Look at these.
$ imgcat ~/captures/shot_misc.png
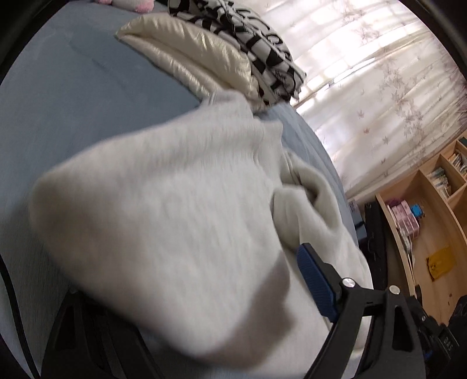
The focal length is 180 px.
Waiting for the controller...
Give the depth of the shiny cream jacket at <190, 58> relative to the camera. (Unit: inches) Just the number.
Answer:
7.6
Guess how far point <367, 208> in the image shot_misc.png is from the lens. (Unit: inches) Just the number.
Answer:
41.4
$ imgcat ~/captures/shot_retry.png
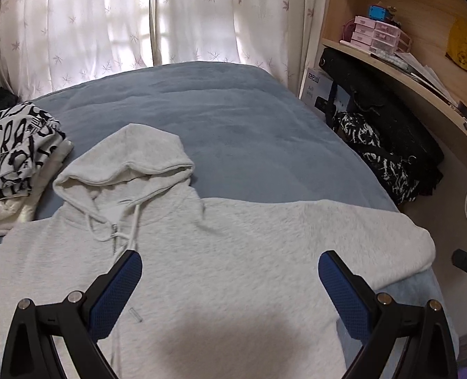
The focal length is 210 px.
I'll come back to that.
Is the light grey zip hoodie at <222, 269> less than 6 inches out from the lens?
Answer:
no
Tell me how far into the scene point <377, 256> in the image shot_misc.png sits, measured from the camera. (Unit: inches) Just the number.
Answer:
31.9
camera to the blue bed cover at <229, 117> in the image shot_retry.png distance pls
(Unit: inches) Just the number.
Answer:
23.4
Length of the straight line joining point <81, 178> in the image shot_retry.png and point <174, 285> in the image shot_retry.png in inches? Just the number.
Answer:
10.9
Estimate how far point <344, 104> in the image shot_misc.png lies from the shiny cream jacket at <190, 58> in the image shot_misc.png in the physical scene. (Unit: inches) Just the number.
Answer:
46.3
